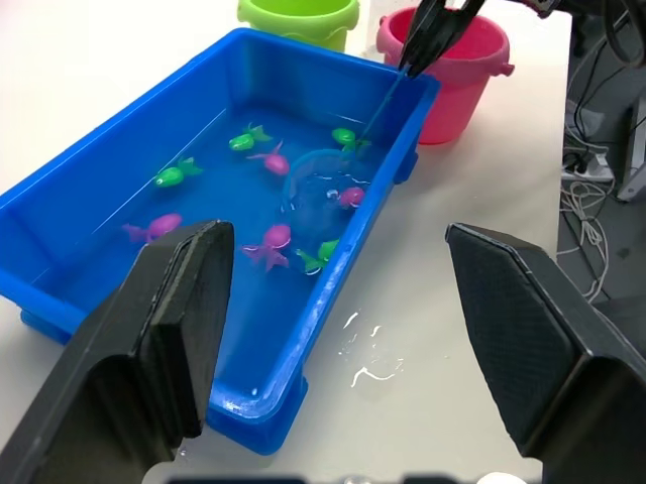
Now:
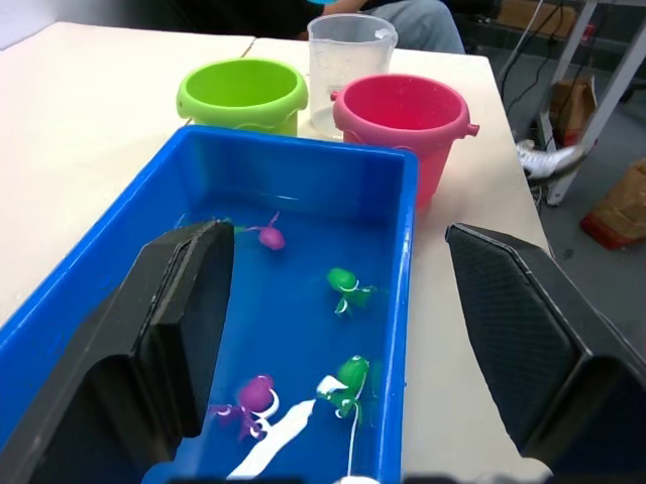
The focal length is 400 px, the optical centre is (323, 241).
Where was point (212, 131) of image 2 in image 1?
[260, 36]
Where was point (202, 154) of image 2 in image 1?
[249, 58]
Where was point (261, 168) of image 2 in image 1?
[299, 78]
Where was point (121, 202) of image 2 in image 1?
[170, 83]
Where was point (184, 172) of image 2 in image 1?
[231, 73]
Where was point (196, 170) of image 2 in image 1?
[242, 74]
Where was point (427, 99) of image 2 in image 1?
[475, 36]
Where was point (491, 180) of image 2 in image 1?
[528, 134]
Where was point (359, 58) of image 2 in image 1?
out of view
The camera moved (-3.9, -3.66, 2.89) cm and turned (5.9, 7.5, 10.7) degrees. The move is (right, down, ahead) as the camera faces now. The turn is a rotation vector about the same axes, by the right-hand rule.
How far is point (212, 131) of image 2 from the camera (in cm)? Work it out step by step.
Match in image 1: (260, 36)
Lens distortion: small
Without the rotation = (260, 36) rotated by (-5.9, -7.5, -10.7) degrees = (176, 99)
Shift in x = 176 − 212 = -36 px
Pixels from centre = 176 − 323 = -147 px
Depth = (focal length × move right − pixels from centre × move ahead) ÷ shift = (400 × (-3.9) − (-147) × 2.89) ÷ (-36) = (-1560 − (-424.83)) ÷ (-36) = -1135.17 ÷ (-36) = 31.5 cm
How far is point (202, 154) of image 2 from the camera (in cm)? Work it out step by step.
Match in image 1: (249, 58)
Lens distortion: small
Without the rotation = (249, 58) rotated by (-5.9, -7.5, -10.7) degrees = (168, 121)
Shift in x = 168 − 202 = -34 px
Pixels from centre = 168 − 323 = -155 px
Depth = (focal length × move right − pixels from centre × move ahead) ÷ shift = (400 × (-3.9) − (-155) × 2.89) ÷ (-34) = (-1560 − (-447.95)) ÷ (-34) = -1112.05 ÷ (-34) = 32.7 cm
